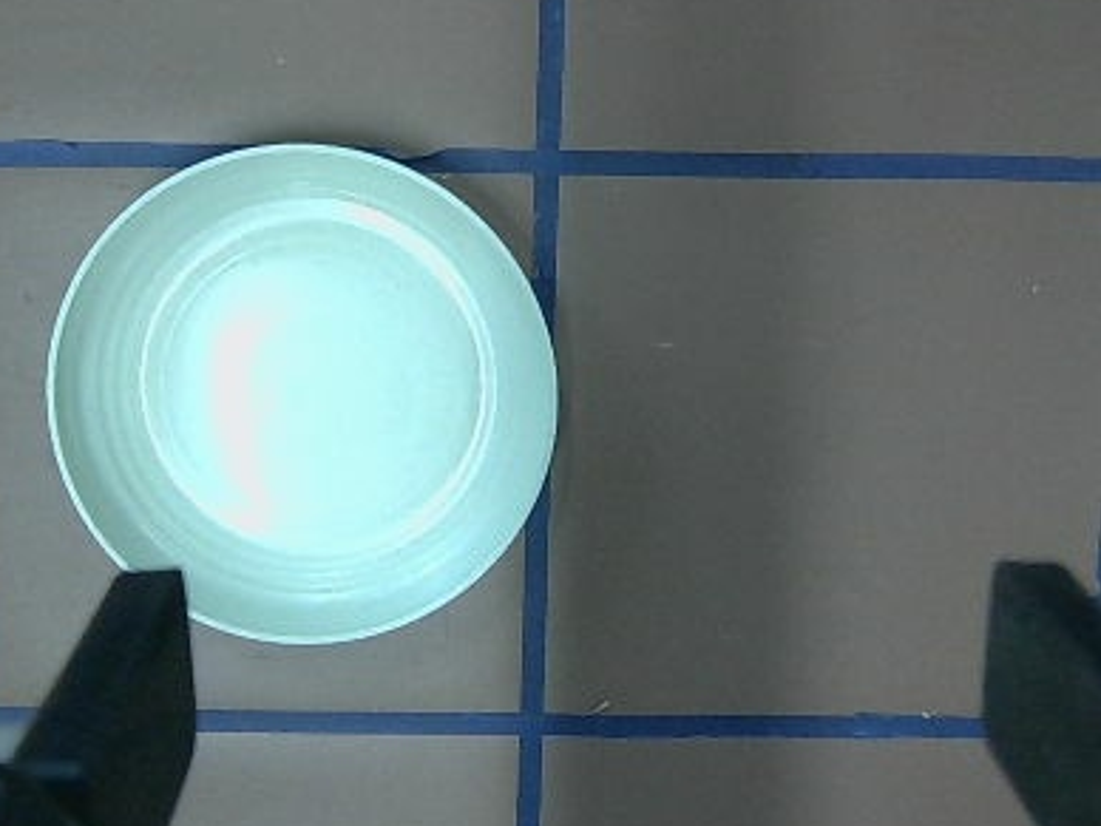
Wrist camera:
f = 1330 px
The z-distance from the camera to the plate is 52.9 cm.
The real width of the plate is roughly 19.5 cm.
